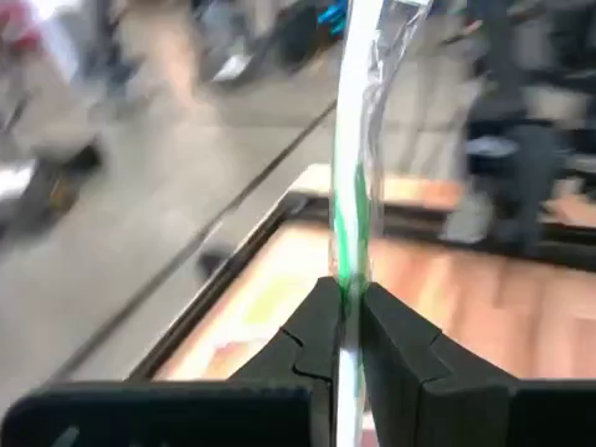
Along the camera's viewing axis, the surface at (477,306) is 50 cm out.
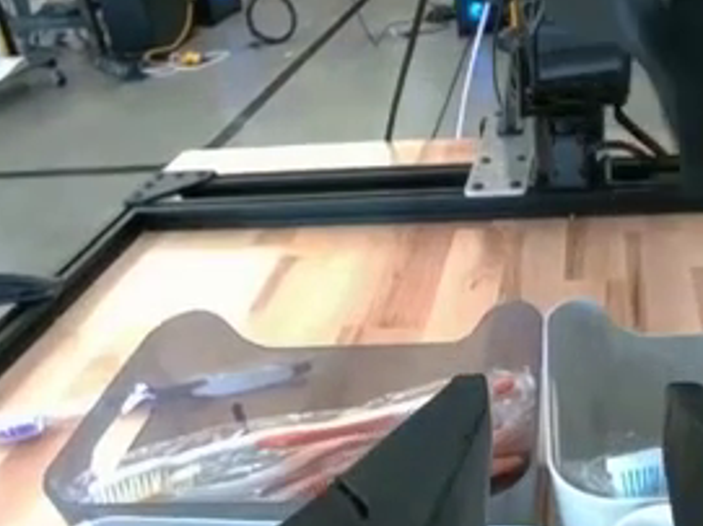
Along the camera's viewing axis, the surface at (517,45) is 60 cm out.
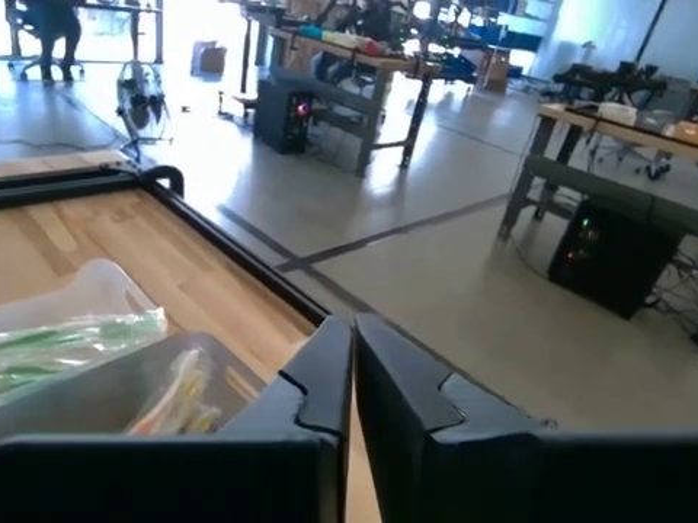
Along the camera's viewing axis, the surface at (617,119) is 249 cm out.
